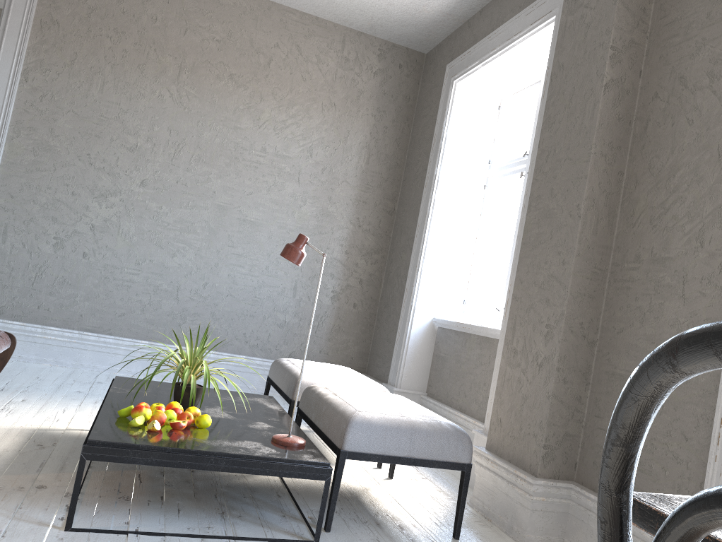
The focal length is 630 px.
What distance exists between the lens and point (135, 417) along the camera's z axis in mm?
2338

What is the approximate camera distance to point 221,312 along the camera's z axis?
5276mm

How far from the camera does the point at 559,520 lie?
2.71 meters

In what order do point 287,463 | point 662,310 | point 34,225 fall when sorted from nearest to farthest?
point 287,463
point 662,310
point 34,225

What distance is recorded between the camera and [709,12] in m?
2.52

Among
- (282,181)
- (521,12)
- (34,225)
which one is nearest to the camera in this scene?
(521,12)

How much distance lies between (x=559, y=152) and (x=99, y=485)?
250cm

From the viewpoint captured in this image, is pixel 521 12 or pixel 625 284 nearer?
pixel 625 284

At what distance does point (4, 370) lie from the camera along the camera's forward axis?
4384mm

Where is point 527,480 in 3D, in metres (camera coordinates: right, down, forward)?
(0.72, 0.90, 2.67)

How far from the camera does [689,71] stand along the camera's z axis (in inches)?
101

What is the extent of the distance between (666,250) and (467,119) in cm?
277

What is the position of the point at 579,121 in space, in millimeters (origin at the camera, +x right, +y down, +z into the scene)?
(1030, -706, 2907)

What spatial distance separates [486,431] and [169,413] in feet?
5.92

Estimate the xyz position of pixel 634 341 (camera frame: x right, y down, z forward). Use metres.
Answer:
(1.14, 0.30, 2.57)

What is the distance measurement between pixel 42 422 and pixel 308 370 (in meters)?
1.38

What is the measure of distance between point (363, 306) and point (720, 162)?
144 inches

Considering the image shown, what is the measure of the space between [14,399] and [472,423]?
2727 millimetres

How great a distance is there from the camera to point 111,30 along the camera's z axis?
502cm

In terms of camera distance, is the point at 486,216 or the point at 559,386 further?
the point at 486,216

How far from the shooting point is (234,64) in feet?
17.4

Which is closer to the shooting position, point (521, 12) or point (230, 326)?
point (521, 12)

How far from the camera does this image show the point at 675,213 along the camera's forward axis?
249 cm
